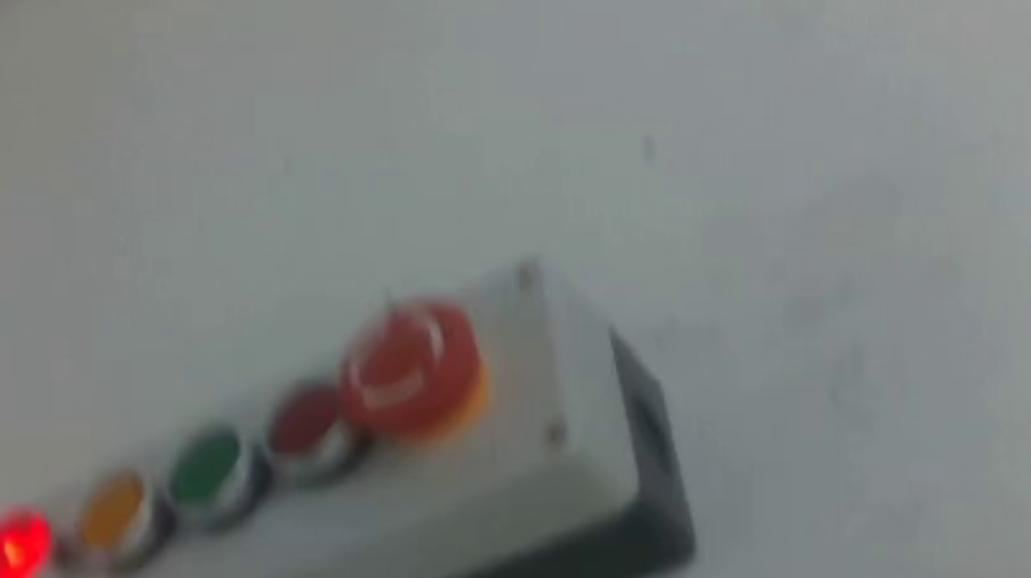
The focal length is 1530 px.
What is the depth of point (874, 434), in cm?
37.3
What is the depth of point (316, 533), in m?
0.39
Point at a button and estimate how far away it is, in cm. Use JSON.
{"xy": [413, 375], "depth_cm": 37.8}
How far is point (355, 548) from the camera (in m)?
0.38
